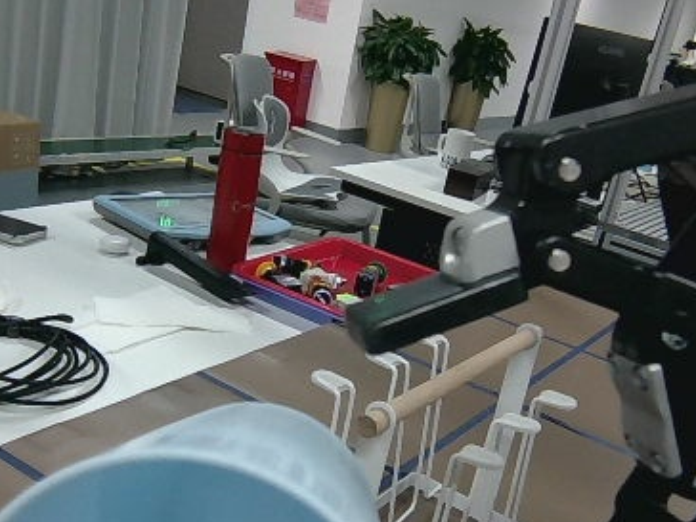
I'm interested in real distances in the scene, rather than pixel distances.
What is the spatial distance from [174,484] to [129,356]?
89.3 centimetres

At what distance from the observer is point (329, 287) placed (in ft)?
4.37

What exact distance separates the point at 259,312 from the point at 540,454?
522 mm

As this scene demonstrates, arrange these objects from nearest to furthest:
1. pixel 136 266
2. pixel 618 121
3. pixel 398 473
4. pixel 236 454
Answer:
pixel 236 454 → pixel 618 121 → pixel 398 473 → pixel 136 266

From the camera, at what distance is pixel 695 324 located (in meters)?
0.20

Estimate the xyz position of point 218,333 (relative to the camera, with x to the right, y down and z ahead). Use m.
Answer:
(-0.173, 0.097, 1.180)

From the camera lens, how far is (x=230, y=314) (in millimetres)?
1247

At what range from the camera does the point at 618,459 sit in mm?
892

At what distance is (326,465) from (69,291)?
111.1cm

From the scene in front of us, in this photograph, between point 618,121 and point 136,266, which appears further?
point 136,266

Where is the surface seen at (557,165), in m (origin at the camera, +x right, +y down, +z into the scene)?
(0.045, -0.020, 0.192)

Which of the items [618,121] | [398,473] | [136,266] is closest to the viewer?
[618,121]

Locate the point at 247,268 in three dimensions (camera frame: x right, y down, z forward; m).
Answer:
(-0.153, 0.012, 1.349)

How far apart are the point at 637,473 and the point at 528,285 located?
0.198 feet

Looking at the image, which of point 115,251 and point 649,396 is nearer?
point 649,396

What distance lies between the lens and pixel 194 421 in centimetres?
18.1

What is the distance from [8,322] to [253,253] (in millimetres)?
474

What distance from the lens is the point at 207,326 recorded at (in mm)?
1190

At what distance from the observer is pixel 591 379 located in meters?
1.08

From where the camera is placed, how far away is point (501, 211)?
0.644 feet

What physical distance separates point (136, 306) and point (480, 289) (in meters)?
1.06

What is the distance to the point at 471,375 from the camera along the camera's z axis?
0.59 m

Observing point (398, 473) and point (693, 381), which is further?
point (398, 473)
